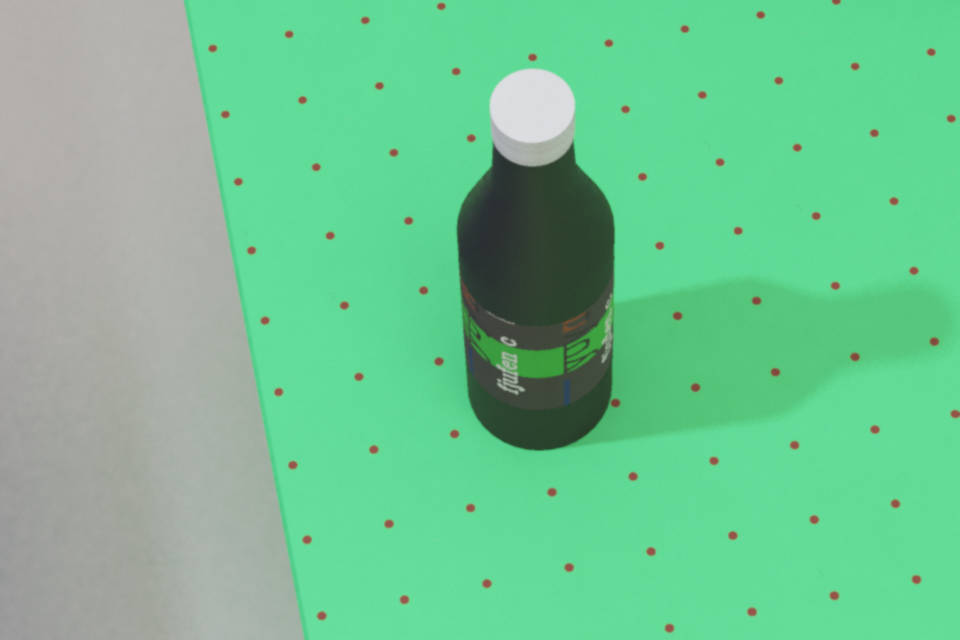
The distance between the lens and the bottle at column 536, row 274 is 1.29 m.
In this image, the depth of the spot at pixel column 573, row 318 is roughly 1.33 m.
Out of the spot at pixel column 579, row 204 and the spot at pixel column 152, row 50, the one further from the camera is the spot at pixel column 152, row 50.
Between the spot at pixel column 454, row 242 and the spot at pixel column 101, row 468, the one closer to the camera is the spot at pixel column 454, row 242.
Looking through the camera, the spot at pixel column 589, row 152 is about 1.49 m away.
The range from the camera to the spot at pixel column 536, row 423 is 1.40 m.
